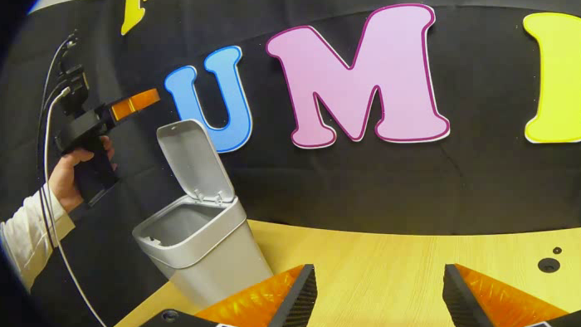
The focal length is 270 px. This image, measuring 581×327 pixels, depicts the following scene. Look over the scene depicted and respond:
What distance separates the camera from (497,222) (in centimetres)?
52.7

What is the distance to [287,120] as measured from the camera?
714 millimetres

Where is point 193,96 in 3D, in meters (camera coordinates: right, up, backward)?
(-0.345, 0.251, -0.860)

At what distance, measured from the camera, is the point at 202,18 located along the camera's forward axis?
28.11 inches

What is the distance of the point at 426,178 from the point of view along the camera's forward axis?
581mm

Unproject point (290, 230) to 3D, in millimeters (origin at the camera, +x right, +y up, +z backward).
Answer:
(-9, -261, -909)

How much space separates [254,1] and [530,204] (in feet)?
3.102

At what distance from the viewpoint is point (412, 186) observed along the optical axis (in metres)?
0.611

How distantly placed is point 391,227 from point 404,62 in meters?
0.511

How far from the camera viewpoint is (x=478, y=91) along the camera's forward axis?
1.412 feet

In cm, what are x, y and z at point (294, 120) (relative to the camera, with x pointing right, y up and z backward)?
(0.7, 12.7, -70.2)

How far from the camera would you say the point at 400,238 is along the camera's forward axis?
0.685 metres

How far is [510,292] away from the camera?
0.078 m

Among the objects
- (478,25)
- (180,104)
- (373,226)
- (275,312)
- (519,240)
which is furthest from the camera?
(180,104)

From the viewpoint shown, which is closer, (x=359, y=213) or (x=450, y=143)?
(x=450, y=143)

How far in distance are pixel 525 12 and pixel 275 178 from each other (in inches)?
32.96

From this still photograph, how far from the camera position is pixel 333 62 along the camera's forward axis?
56.7cm

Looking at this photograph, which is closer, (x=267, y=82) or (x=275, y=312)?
(x=275, y=312)

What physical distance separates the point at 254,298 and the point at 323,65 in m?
0.579

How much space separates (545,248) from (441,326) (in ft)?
1.200

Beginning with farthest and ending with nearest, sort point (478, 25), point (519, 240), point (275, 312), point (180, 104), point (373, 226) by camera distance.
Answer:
1. point (180, 104)
2. point (373, 226)
3. point (519, 240)
4. point (478, 25)
5. point (275, 312)

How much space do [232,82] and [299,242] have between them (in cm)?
58.8

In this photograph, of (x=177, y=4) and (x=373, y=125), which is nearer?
(x=373, y=125)
